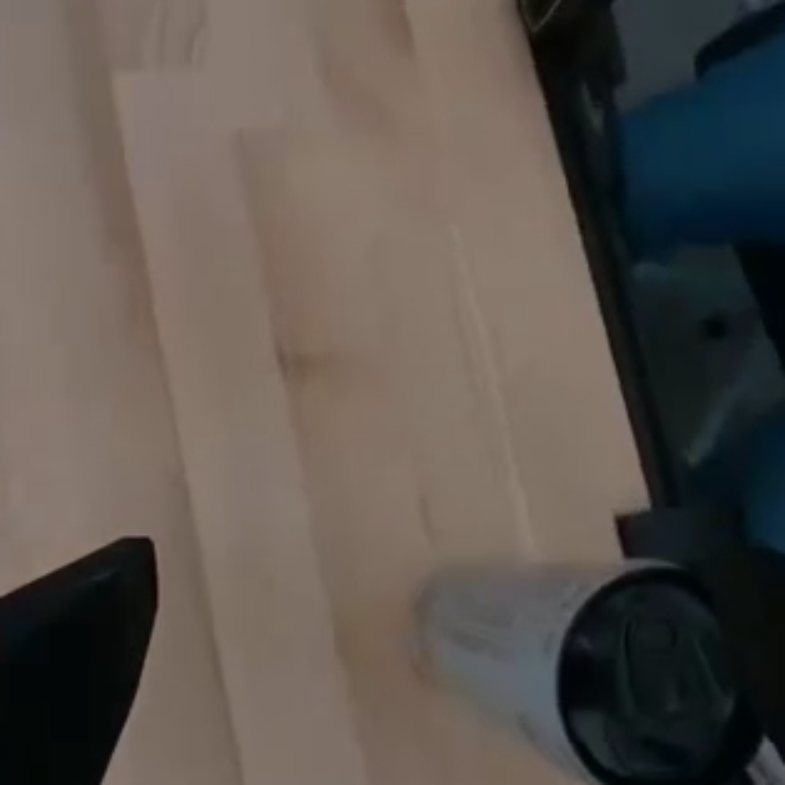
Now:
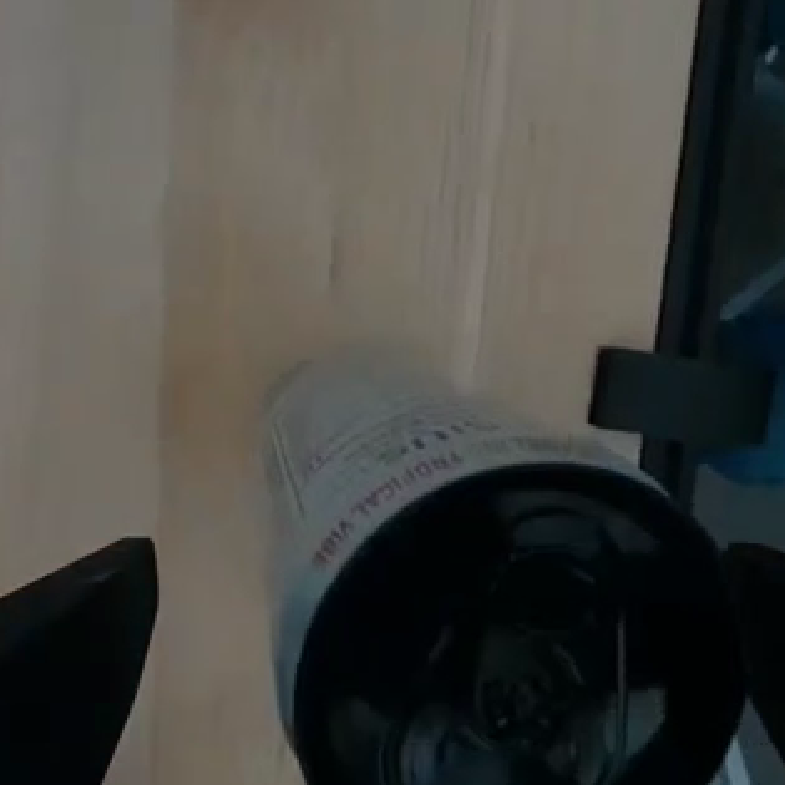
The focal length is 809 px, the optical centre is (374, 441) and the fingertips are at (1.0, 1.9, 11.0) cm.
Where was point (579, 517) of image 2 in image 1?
[655, 596]
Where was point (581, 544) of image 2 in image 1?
[661, 608]
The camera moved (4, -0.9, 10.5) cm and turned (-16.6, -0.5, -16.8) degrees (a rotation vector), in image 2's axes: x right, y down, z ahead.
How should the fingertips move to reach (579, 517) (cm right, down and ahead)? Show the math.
In image 1: (655, 596)
Lens distortion: small
Without the rotation = (655, 596) rotated by (16.6, 0.5, 16.8) degrees = (634, 437)
Parallax in y = 437 − 517 = -80 px
Pixels from centre = 437 − 441 = -4 px
Depth = (focal length × move down − pixels from centre × move ahead) ÷ parallax = (809 × (-0.9) − (-4) × 10.5) ÷ (-80) = (-728.1 − (-42)) ÷ (-80) = -686.1 ÷ (-80) = 8.6 cm
Right of the camera = (x − centre x) × depth ÷ focal length = (579 − 374) × 8.6 ÷ 809 = 2.2 cm
Down from the camera = (y − centre y) × depth ÷ focal length = (517 − 441) × 8.6 ÷ 809 = 0.8 cm
From the fingertips = (right, down, depth) − fingertips = (2.2, 0.8, 8.6) − (1.0, 1.9, 11.0) = (1.2, -1.1, -2.4) cm
Is that point where the fingertips would close? no
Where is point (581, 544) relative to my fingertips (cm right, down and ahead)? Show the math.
In image 1: (661, 608)
Lens distortion: small
Without the rotation = (661, 608) rotated by (16.6, 0.5, 16.8) degrees = (635, 449)
Parallax in y = 449 − 544 = -95 px
Pixels from centre = 449 − 441 = 8 px
Depth = (focal length × move down − pixels from centre × move ahead) ÷ parallax = (809 × (-0.9) − 8 × 10.5) ÷ (-95) = (-728.1 − 84) ÷ (-95) = -812.1 ÷ (-95) = 8.5 cm
Right of the camera = (x − centre x) × depth ÷ focal length = (581 − 374) × 8.5 ÷ 809 = 2.2 cm
Down from the camera = (y − centre y) × depth ÷ focal length = (544 − 441) × 8.5 ÷ 809 = 1.1 cm
From the fingertips = (right, down, depth) − fingertips = (2.2, 1.1, 8.5) − (1.0, 1.9, 11.0) = (1.2, -0.8, -2.5) cm
Is that point where the fingertips would close? maybe
